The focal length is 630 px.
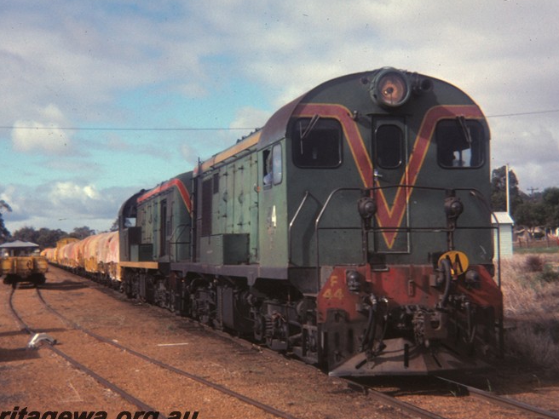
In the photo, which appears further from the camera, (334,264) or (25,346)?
(25,346)

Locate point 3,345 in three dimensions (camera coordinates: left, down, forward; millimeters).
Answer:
(5454, 2690, 12374)

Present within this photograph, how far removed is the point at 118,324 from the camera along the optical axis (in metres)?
15.7

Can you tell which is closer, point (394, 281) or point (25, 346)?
point (394, 281)

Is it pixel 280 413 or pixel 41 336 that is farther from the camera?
pixel 41 336

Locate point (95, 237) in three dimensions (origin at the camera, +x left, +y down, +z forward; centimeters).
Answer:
(1034, 155, 3525)

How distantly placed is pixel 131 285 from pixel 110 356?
12.2m

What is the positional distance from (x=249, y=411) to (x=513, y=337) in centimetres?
566

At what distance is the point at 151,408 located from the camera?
7.15 meters

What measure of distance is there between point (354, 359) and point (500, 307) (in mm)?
2016

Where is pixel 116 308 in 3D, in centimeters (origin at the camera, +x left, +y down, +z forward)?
(516, 314, 1989)

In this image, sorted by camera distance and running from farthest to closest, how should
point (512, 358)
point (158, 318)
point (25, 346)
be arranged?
point (158, 318) > point (25, 346) > point (512, 358)

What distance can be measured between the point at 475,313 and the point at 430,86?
3.13m

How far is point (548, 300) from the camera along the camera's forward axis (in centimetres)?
1604

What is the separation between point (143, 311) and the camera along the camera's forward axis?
18.8m

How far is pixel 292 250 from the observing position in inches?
341

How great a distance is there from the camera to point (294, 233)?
28.5 feet

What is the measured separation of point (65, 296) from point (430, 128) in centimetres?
1992

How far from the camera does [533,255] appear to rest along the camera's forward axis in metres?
25.2

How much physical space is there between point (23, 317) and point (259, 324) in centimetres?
949

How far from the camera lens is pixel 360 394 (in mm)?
7887

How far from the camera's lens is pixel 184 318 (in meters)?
16.8

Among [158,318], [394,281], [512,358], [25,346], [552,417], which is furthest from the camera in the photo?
[158,318]
